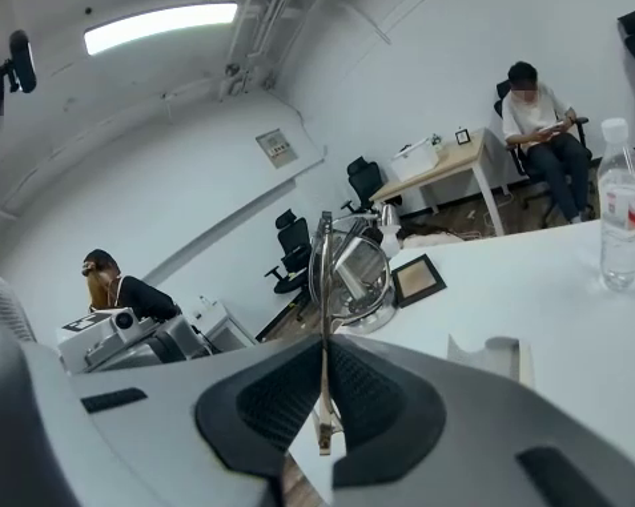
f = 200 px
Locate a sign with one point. [277, 147]
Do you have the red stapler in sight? no
